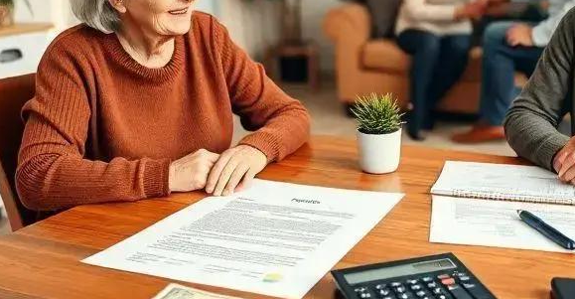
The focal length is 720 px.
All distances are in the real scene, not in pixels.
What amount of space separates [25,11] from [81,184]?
2737 mm

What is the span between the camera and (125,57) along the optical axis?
1485 millimetres

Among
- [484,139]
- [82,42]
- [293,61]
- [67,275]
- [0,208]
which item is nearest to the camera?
[67,275]

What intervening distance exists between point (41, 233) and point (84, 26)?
1.78 ft

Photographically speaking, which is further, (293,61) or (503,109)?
(293,61)

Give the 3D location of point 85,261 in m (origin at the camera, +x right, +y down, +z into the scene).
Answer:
(-0.26, 0.14, 0.99)

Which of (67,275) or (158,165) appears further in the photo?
(158,165)

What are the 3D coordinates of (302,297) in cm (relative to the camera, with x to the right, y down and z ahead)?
(2, 17, 84)

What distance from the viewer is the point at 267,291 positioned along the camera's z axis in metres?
0.86

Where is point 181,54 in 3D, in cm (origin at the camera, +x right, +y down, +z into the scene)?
(-22, -20, 155)

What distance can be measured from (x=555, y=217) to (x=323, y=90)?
431cm

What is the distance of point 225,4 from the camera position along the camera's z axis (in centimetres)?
527

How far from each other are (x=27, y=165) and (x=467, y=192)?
0.74m

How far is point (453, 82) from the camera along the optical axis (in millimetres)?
4100

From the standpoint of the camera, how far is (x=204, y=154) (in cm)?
128

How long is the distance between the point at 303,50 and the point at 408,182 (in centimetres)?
418

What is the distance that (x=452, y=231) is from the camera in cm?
99

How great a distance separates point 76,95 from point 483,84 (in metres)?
2.78

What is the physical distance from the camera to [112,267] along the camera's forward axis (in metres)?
0.96

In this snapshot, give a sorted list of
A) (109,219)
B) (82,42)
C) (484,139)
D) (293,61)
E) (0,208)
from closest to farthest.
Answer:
(109,219) < (82,42) < (0,208) < (484,139) < (293,61)

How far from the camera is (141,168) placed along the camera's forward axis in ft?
4.01

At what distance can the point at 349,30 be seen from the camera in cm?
435

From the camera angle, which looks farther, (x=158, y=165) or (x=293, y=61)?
(x=293, y=61)
